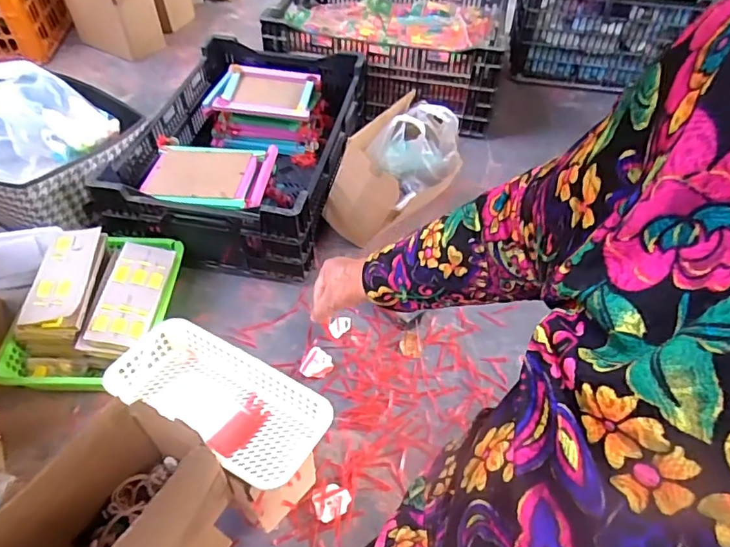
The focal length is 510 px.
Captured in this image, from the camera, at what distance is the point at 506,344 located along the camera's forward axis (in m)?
0.970

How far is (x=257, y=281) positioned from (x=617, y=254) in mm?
916

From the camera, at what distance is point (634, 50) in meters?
1.528

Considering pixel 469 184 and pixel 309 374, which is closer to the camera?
pixel 309 374

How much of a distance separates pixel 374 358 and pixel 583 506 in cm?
75.1

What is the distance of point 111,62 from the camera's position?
1.678 meters

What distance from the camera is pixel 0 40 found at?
1.661m

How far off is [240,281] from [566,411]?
3.005 feet

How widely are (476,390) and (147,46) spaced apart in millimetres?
1546

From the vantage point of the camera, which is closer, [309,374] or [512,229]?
[512,229]

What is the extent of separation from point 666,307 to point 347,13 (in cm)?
153.7

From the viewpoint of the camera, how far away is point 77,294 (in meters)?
0.856

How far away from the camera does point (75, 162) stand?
1.032 metres

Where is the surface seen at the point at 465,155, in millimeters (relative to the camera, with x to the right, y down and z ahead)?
(264, -300, 1338)

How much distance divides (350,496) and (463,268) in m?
0.465

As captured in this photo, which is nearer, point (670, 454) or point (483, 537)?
point (670, 454)

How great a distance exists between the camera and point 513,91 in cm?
156.2

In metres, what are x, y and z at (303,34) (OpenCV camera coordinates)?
(-0.154, -0.599, 1.341)

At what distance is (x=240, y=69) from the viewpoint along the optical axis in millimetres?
1321

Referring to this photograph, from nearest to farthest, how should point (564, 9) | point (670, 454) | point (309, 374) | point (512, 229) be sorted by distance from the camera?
1. point (670, 454)
2. point (512, 229)
3. point (309, 374)
4. point (564, 9)

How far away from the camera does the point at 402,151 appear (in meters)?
1.018

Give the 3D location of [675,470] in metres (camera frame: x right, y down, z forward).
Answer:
(0.100, 0.064, 0.156)

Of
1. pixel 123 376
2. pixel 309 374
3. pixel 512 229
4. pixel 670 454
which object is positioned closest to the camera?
pixel 670 454
